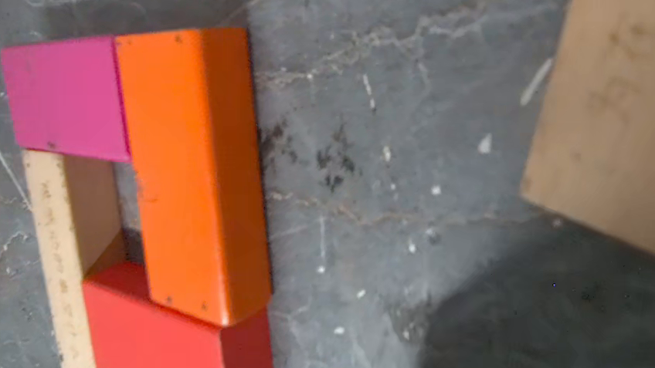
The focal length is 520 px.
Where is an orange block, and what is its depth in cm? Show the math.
Pixel: (184, 72)
Edges: (180, 31), (214, 324)
Apparent size = sqrt((214 - 180)^2 + (324 - 31)^2) = 295 px
True size: about 6.0 cm
Distance from the camera = focal length * true size / apparent size = 520 * 6.0 / 295 = 10.6 cm
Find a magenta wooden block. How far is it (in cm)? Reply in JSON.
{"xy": [61, 75], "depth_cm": 13.3}
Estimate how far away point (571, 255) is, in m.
0.084
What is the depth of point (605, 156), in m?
0.064
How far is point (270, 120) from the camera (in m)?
0.115
